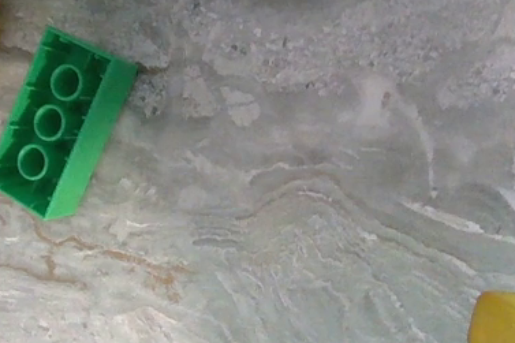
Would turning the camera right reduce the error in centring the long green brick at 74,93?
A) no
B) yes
A)
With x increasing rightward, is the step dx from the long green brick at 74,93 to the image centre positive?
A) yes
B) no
A)
